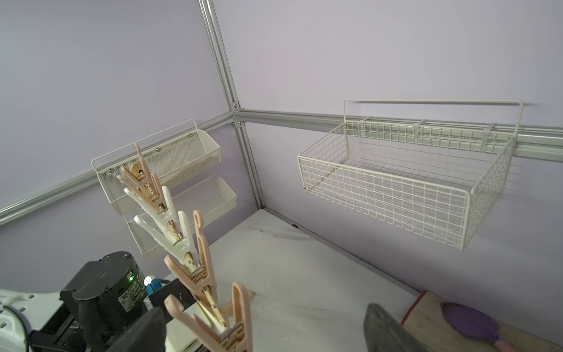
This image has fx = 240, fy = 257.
From where this photo was taken, how far away is pixel (214,37) (centimetres)? -> 77.6
What's the distance to pixel (291,139) from the camera position (centimetres)? -> 73.4
How far is pixel (214,37) to pixel (408,147) (centimetres)? -> 66.9
Depth estimate for pixel (385,233), please. I need it in centimetres. -> 61.8
How far into the scene is pixel (235,268), counting from the camera (centimetres)? -> 76.8
Distance of pixel (408,147) from the lens (centimetres)? -> 47.1
How far from the camera would you say pixel (264,38) is (centimetres)? -> 63.6
Judging from the image, how far is pixel (385,233) from pixel (493,327) (centimetres)? -> 24.0
